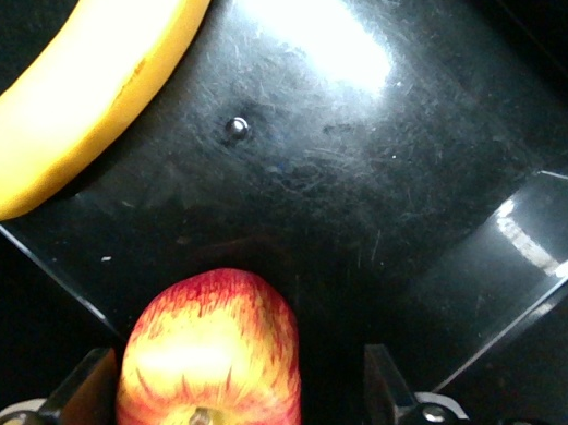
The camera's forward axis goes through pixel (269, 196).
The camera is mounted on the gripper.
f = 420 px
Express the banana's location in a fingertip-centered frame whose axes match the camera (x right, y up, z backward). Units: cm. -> [-3.6, 11.6, 2.7]
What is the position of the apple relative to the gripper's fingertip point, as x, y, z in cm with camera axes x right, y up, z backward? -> [-0.9, 0.3, 3.3]
